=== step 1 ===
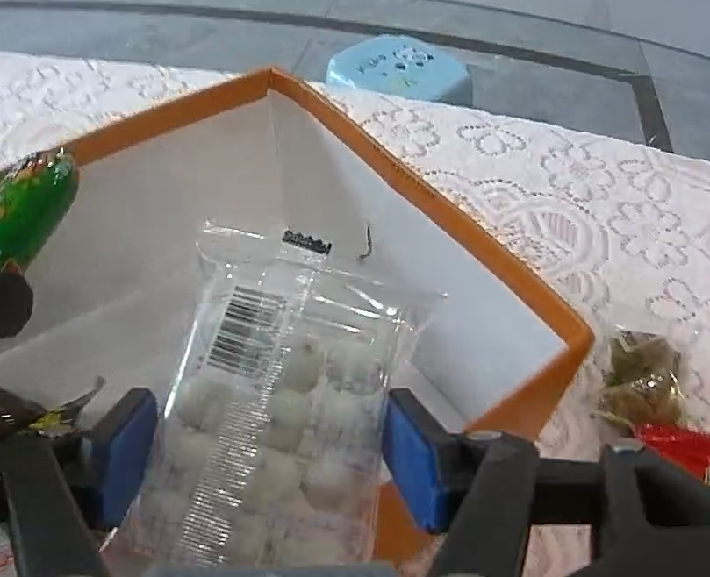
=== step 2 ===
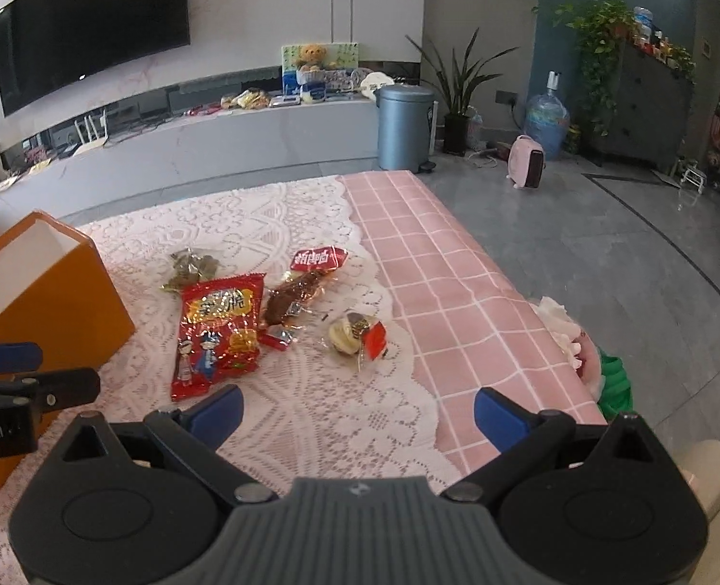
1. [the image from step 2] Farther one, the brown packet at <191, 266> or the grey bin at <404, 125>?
grey bin
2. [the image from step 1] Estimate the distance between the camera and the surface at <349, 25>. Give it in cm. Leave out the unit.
142.6
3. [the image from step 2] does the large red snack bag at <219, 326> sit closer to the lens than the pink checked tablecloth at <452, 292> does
yes
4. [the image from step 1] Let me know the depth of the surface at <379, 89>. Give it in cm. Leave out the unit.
96.6
